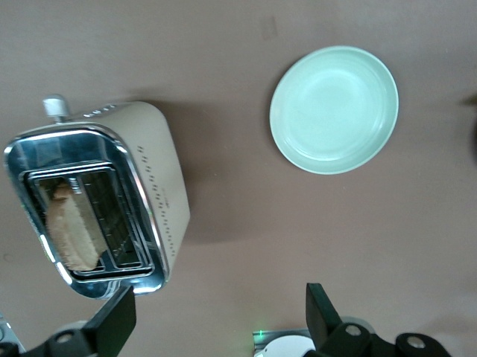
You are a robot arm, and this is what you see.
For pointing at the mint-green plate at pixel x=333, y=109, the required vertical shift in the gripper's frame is up.
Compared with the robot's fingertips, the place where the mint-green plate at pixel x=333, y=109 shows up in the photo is higher.
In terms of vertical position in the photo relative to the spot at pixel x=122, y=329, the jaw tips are further up.
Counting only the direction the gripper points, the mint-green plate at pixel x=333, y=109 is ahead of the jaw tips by 317 mm.
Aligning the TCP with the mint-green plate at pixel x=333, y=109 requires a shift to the right.
